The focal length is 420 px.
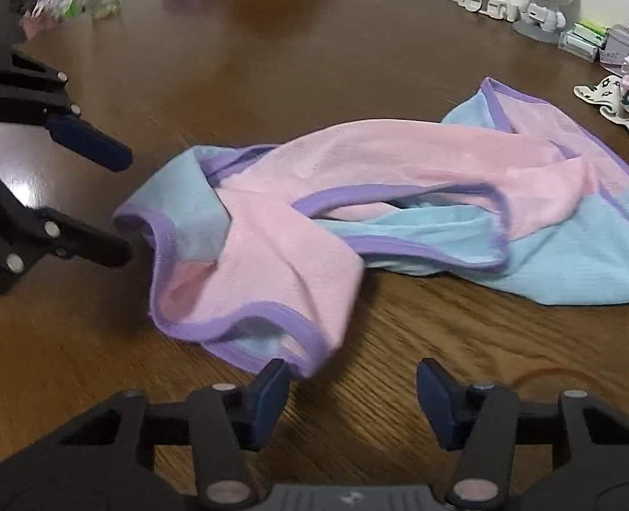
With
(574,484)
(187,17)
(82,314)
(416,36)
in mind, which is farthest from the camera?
(187,17)

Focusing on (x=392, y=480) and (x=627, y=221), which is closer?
(x=392, y=480)

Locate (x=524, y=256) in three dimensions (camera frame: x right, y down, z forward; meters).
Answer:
(0.112, 0.000, 0.207)

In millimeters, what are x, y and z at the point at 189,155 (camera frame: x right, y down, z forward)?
(-79, -62, 253)

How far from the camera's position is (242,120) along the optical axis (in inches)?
13.07

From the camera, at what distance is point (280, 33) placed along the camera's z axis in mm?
473

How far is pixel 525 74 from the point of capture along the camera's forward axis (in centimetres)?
39.5

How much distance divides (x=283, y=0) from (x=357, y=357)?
605 millimetres

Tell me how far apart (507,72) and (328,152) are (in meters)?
0.28

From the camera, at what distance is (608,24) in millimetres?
441

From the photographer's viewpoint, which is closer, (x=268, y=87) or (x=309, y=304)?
(x=309, y=304)

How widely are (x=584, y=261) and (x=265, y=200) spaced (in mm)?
184

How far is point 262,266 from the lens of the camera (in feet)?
0.61

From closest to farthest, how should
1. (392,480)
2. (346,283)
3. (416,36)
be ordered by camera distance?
1. (392,480)
2. (346,283)
3. (416,36)

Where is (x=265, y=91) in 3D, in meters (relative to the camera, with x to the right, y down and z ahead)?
(-0.047, -0.150, 0.365)

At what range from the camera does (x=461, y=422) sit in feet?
0.28

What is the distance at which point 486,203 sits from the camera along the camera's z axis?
0.761ft

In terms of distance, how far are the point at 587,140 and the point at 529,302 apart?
19.4cm

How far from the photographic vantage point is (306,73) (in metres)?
0.39

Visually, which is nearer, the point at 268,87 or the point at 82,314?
the point at 82,314

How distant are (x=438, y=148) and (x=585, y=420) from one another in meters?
0.21

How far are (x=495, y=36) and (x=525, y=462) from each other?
0.53 metres

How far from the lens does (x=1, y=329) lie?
0.681 feet
